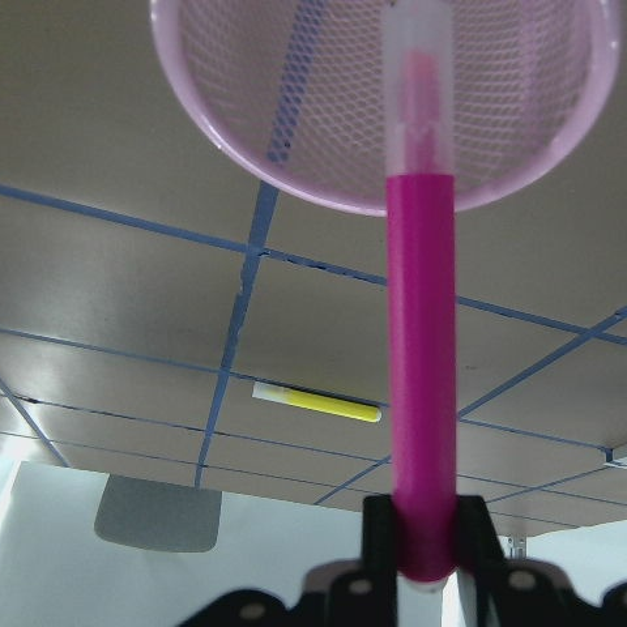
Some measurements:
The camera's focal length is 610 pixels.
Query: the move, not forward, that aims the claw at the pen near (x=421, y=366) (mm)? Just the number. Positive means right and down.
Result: -2, -49
